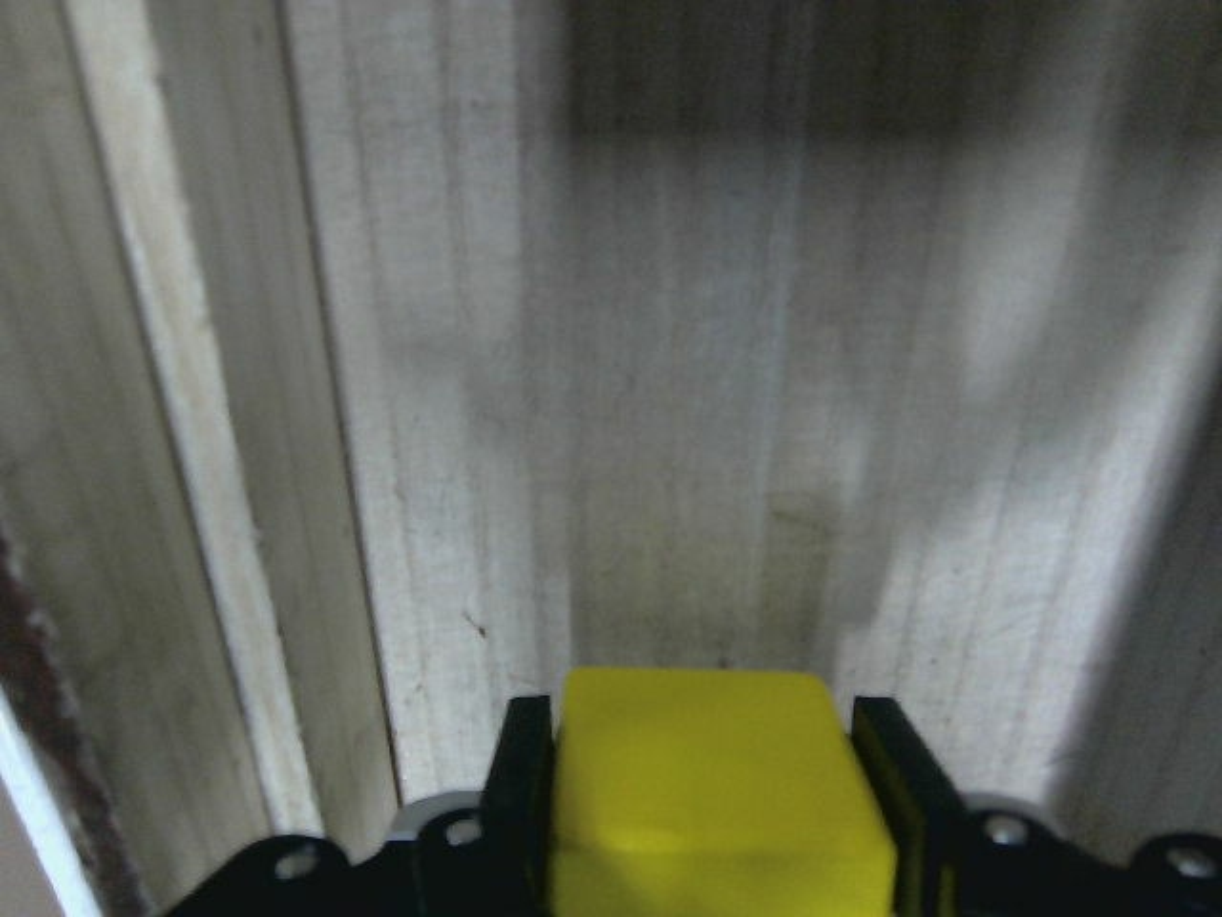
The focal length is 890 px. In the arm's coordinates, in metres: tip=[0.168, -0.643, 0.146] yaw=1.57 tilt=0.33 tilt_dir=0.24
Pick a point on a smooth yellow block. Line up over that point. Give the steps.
Smooth yellow block: at (715, 797)
Going straight down, the gripper lands at: (691, 673)
Gap right in the picture: about -0.001 m
Gap up in the picture: about 0.010 m (measured parallel to the ground, though from here the point appears below the landing spot)
Picture right, in the arm's axes = (cos(yaw), sin(yaw)) = (cos(1.57), sin(1.57)) = (0.001, 1.000)
Picture up, in the arm's axes = (-sin(yaw), cos(yaw)) = (-1.000, 0.001)
Move = gap right * picture right + gap up * picture up = -0.001 * (0.001, 1.000) + 0.010 * (-1.000, 0.001) = (-0.010, -0.001) m
New position = tip + move = (0.168, -0.643) + (-0.010, -0.001) = (0.158, -0.644) m
Length of the move = sqrt((-0.010)^2 + (-0.001)^2) = 0.010 m
Already lined up (within 0.02 m)? 0.010 < 0.02, so yes
